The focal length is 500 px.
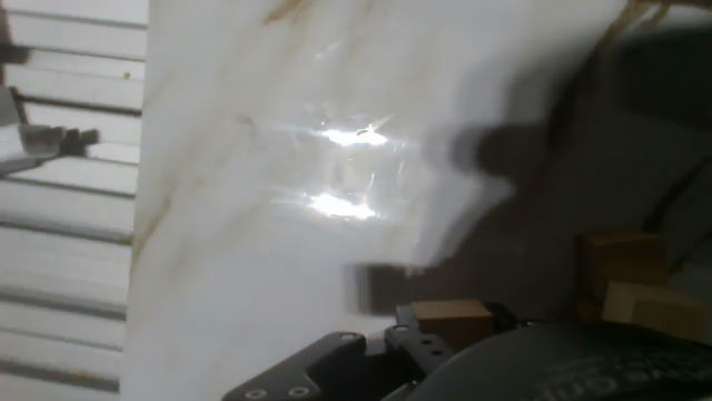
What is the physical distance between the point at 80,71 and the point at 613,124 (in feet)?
0.921

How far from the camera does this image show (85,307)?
290 mm

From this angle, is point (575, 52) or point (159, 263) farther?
point (159, 263)

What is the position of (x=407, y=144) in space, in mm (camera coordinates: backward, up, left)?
(-263, 31, -23)

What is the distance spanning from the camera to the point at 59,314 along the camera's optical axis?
0.292 m

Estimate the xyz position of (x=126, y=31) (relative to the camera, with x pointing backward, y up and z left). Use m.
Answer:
(-0.268, 0.091, 0.126)

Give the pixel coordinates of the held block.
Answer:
[452, 323]

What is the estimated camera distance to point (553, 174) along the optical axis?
25.9cm

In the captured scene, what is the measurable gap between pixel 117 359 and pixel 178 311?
49 millimetres

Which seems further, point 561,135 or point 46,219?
point 46,219

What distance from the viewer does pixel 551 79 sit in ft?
0.833

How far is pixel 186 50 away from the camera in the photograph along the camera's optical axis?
0.876ft

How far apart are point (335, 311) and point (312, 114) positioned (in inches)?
4.23

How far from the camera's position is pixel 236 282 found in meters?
0.279

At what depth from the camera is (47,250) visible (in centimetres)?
28.7

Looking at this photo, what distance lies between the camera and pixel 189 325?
0.284m

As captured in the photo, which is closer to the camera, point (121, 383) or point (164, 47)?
point (164, 47)
